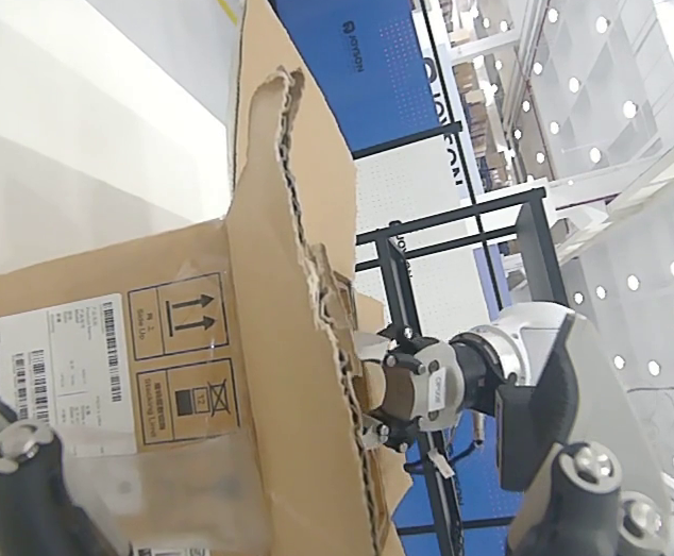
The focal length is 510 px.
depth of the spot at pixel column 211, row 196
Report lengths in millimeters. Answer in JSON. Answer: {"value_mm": 614}
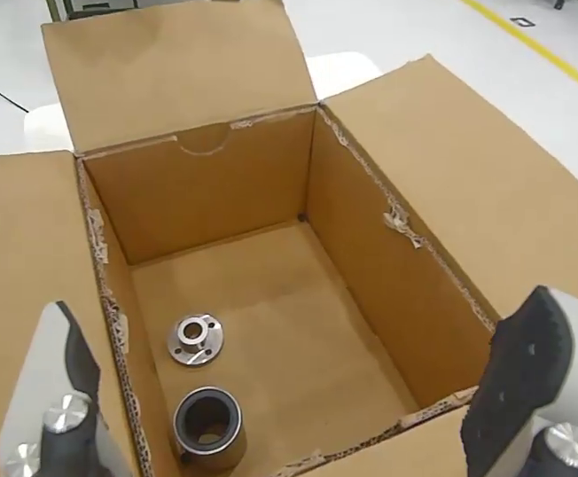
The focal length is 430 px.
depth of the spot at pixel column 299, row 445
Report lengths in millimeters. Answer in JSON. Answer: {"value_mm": 356}
